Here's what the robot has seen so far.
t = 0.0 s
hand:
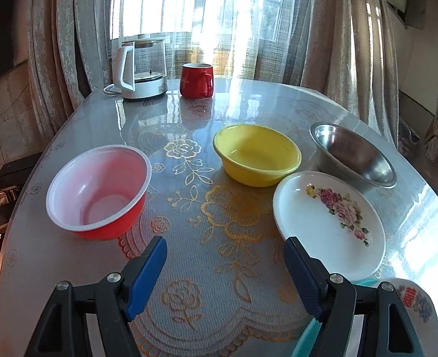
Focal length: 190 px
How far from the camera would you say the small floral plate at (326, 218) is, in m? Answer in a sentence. It's about 0.209 m away.
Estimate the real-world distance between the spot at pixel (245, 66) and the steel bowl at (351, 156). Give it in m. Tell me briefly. Best guess: 0.841 m.
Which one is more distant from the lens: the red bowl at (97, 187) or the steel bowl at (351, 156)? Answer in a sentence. My answer is the steel bowl.
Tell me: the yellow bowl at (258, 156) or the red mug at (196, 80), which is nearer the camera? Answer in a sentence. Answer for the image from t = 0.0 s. The closer one is the yellow bowl.
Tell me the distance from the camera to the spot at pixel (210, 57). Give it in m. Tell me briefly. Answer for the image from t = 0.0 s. Roughly 0.844 m.
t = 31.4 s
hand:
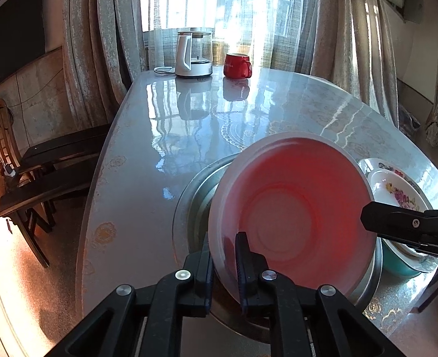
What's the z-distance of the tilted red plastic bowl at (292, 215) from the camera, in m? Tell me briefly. About 0.143 m from the camera.
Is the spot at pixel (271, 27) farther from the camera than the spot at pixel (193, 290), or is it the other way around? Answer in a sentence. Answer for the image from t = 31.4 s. The more distant is the spot at pixel (271, 27).
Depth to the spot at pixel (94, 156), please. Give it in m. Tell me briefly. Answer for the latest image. Maybe 0.865 m.
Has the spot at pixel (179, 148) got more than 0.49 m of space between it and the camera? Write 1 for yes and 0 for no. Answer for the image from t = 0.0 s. 0
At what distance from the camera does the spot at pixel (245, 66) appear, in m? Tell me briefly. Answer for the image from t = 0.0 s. 0.912 m from the camera.
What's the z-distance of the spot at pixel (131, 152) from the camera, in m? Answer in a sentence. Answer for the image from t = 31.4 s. The camera is 0.277 m from the spot at pixel (131, 152).
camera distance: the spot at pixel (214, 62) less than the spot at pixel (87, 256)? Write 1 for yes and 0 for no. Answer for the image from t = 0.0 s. 0
